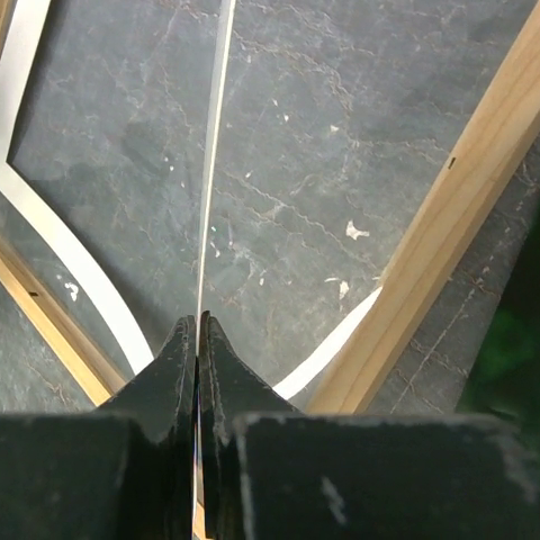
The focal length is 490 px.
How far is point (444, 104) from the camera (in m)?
0.181
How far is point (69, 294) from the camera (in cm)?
34.3
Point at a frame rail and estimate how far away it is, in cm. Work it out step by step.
Position in the image: (471, 191)
Edges: (432, 187), (484, 218)
Span in the image = √((484 - 432)² + (218 - 187)²) = 61 px
Physical span ≈ 2.0 cm
Distance = focal length · physical span / span in the image = 490 · 2.0 / 61 = 16.1 cm
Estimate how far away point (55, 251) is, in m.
0.355
